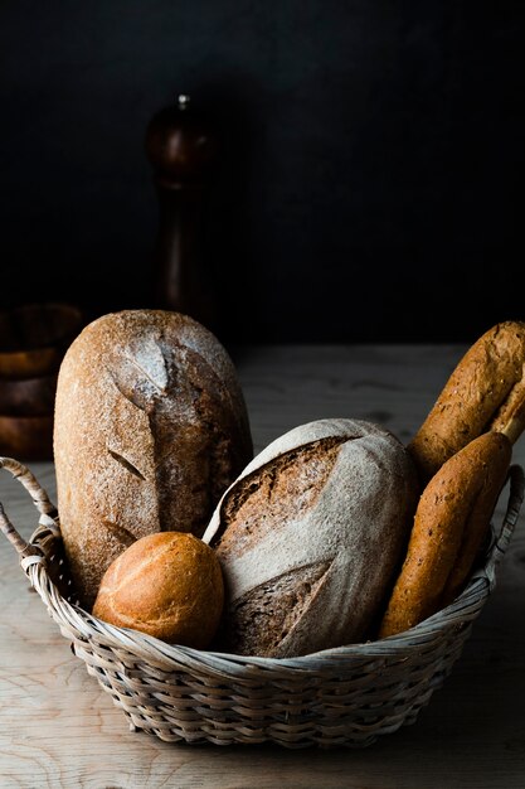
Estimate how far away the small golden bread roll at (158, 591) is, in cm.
92.9
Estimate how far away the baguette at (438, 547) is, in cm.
94.8
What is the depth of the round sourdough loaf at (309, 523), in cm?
95.7
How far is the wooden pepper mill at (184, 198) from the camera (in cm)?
148.1
